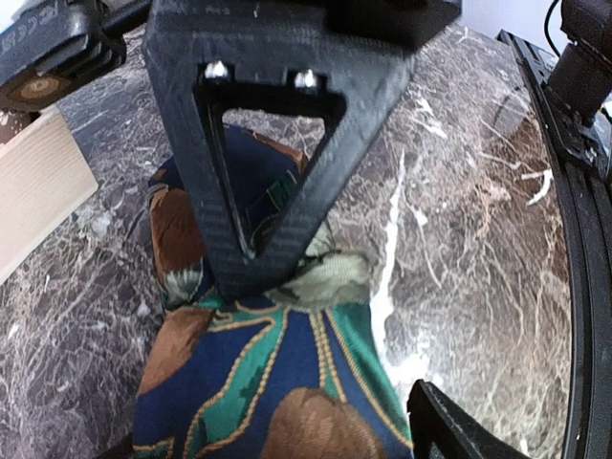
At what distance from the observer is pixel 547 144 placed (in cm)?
20.9

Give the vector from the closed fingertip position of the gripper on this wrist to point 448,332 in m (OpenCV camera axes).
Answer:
(0.061, -0.011, 0.032)

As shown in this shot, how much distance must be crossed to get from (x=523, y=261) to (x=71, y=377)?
0.221 metres

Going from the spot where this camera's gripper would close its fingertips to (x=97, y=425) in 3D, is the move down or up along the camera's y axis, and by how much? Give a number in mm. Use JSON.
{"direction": "down", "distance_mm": 20}

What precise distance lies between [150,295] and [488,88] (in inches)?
11.94

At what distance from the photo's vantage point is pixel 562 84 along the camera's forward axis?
218 millimetres

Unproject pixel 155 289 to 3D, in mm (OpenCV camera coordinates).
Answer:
(-59, 24, 126)

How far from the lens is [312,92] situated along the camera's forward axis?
0.070 meters

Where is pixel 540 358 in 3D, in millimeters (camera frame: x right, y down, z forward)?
(115, 61, 118)

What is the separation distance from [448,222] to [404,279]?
0.145ft

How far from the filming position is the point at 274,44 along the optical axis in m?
0.064

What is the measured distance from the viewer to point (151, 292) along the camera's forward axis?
0.411 feet

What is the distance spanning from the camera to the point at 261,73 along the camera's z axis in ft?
0.218

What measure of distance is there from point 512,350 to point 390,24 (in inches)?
5.51

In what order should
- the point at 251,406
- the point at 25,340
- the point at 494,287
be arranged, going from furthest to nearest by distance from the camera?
the point at 494,287
the point at 25,340
the point at 251,406

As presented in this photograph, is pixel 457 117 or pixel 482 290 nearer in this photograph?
pixel 482 290

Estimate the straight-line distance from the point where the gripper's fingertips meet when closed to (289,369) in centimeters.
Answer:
3.2

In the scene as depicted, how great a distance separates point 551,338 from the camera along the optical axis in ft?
0.405

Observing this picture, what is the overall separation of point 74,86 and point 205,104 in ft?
0.209

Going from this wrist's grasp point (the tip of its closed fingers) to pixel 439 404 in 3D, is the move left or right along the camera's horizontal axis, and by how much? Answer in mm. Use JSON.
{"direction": "right", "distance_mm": 35}

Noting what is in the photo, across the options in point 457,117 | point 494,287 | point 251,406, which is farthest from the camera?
point 457,117

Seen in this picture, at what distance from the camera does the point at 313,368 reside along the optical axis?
0.070m

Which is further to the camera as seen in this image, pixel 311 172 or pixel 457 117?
pixel 457 117

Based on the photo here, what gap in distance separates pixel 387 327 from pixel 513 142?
18.0 centimetres

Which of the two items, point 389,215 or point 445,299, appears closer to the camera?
point 445,299

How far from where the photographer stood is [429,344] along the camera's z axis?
12.2 centimetres

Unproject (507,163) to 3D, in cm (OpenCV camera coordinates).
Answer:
(14.2, -4.6, 18.8)
